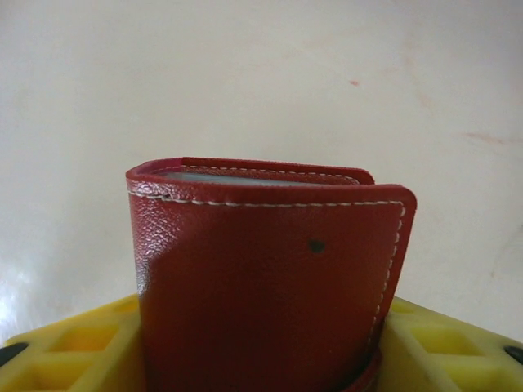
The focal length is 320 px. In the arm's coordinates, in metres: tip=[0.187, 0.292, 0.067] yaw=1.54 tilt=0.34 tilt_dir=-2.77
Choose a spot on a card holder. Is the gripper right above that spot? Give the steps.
Card holder: at (270, 278)
Going straight down, the gripper lands at: (264, 310)
Offset right in the image ≈ 0.004 m
Offset up in the image ≈ 0.021 m
Image right, in the arm's axes = (cos(yaw), sin(yaw)) = (cos(1.54), sin(1.54)) = (0.031, 1.000)
Image up, in the arm's axes = (-sin(yaw), cos(yaw)) = (-1.000, 0.031)
Move = offset right × image right + offset up × image up = 0.004 × (0.031, 1.000) + 0.021 × (-1.000, 0.031) = (-0.021, 0.005) m
Target = tip + move = (0.187, 0.292) + (-0.021, 0.005) = (0.166, 0.297) m
Distance to move = √((-0.021)² + 0.005²) = 0.022 m
Lined up (within 0.02 m)? 0.022 ≥ 0.02, so no
